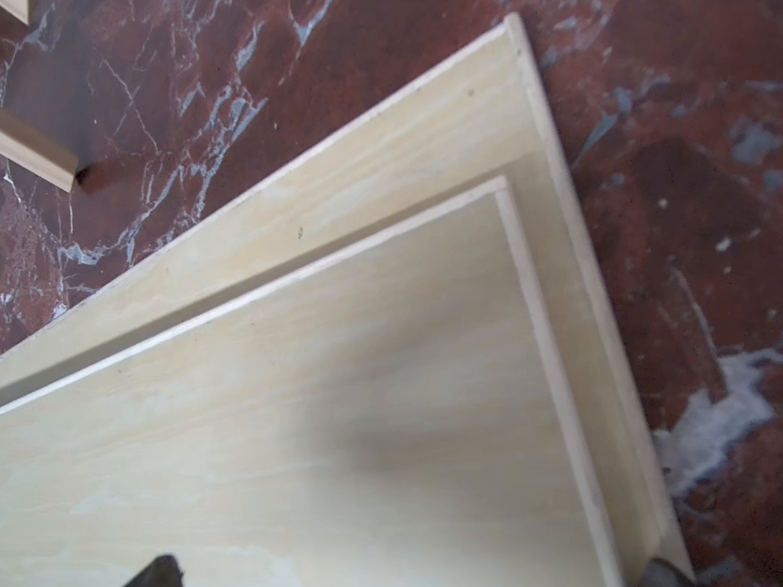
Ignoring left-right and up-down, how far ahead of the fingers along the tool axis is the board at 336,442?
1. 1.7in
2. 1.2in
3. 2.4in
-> 1
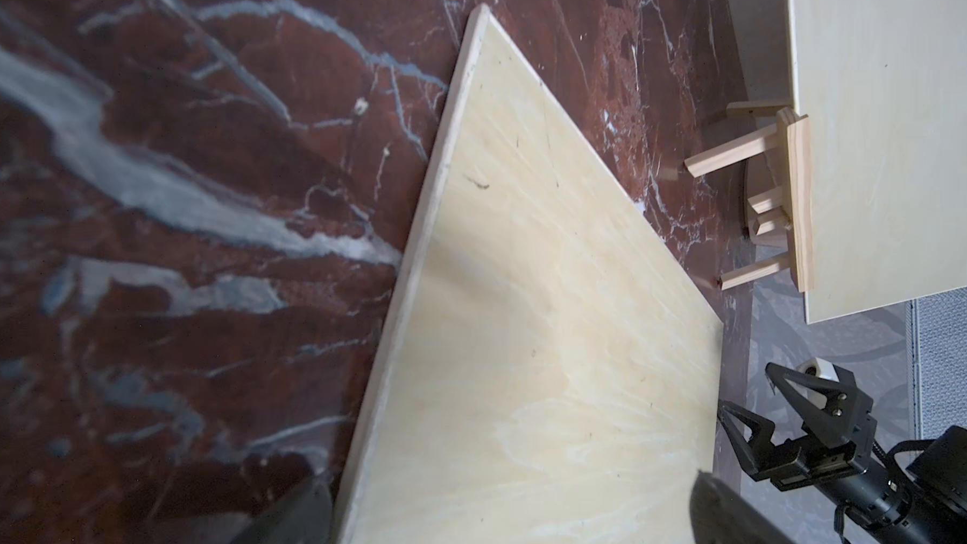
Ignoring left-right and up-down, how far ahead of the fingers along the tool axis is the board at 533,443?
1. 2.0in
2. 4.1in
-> 1
